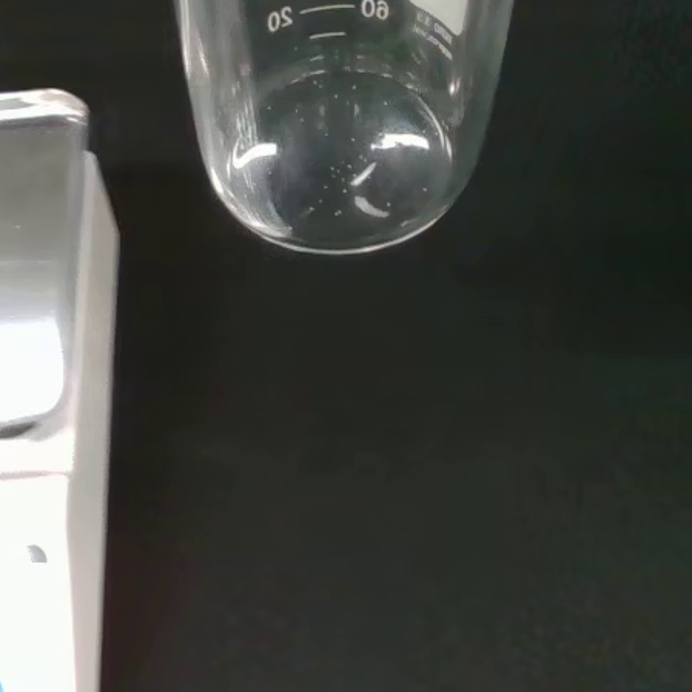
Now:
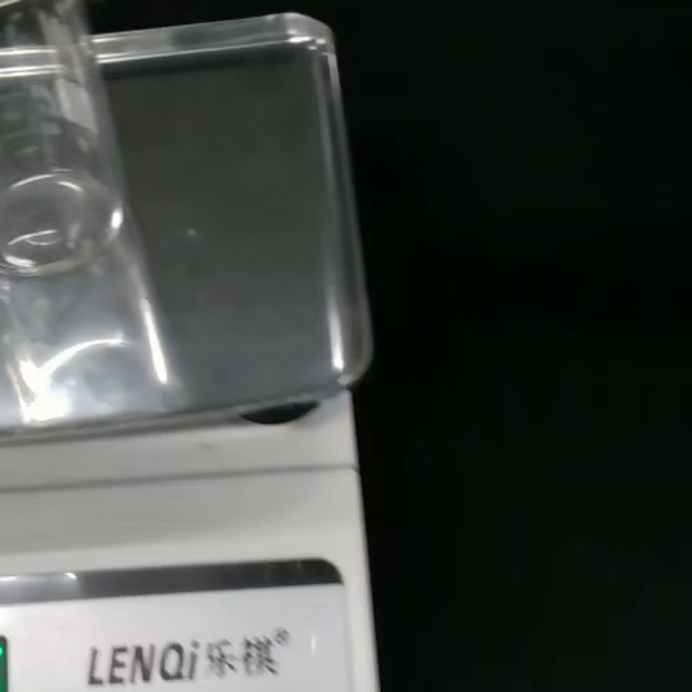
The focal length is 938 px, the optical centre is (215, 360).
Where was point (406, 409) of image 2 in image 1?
[154, 412]
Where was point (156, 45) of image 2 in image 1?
out of view
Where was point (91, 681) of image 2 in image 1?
out of view
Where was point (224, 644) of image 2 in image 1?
out of view
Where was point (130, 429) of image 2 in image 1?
out of view
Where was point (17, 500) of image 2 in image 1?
out of view
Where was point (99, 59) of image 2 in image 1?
out of view
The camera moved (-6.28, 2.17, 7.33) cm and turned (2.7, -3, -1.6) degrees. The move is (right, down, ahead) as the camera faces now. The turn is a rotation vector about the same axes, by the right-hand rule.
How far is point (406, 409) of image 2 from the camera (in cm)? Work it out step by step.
In image 1: (154, 412)
Lens distortion: small
With the camera's turn undone = (154, 412) rotated by (-2.7, 3, 1.6) degrees = (201, 455)
Disparity in x = 201 − 406 = -205 px
Pixels from centre = 201 − 215 = -14 px
Depth = (focal length × move right − pixels from centre × move ahead) / disparity = (938 × (-6.28) − (-14) × 7.33) / (-205) = (-5890.64 − (-102.62)) / (-205) = -5788.02 / (-205) = 28.2 cm
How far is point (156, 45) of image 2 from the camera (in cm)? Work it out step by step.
In image 1: out of view, so can't triangulate
Depth by eye ≈ 30.5 cm
